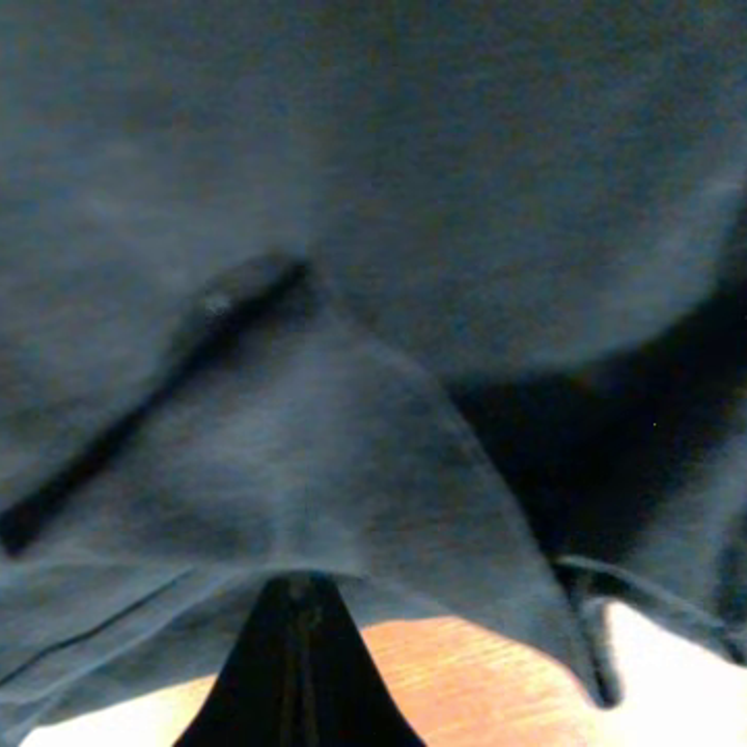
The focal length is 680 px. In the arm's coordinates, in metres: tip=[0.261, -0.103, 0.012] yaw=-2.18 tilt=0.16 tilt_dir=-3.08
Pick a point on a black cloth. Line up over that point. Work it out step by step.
Black cloth: at (436, 301)
Spot straight below the gripper: (294, 559)
Error right in the picture ≈ 0.019 m
Error up in the picture ≈ 0.040 m
Picture right, in the arm's axes = (cos(yaw), sin(yaw)) = (cos(-2.18), sin(-2.18)) = (-0.572, -0.820)
Picture up, in the arm's axes = (-sin(yaw), cos(yaw)) = (0.820, -0.572)
Move = error right * picture right + error up * picture up = 0.019 * (-0.572, -0.820) + 0.040 * (0.820, -0.572) = (0.022, -0.038) m
Target = tip + move = (0.261, -0.103) + (0.022, -0.038) = (0.283, -0.141) m
Length of the move = sqrt(0.022^2 + (-0.038)^2) = 0.044 m
Lined up before the move (within 0.02 m)? 0.044 >= 0.02, so no
